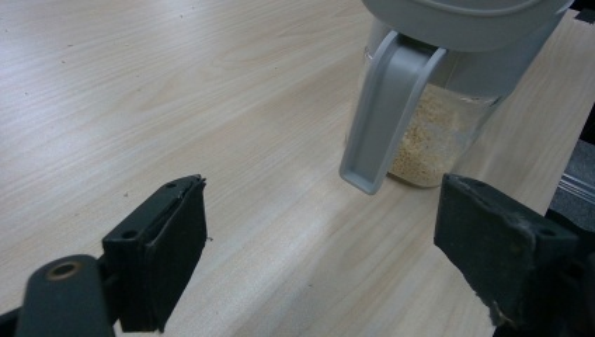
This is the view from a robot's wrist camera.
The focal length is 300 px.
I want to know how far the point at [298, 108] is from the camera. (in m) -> 0.226 meters
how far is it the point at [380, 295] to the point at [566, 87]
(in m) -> 0.285 meters
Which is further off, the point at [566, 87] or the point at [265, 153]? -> the point at [566, 87]
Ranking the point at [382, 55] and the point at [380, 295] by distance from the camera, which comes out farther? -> the point at [380, 295]
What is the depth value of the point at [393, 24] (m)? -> 0.114 meters
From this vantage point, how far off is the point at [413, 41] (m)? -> 0.117 meters
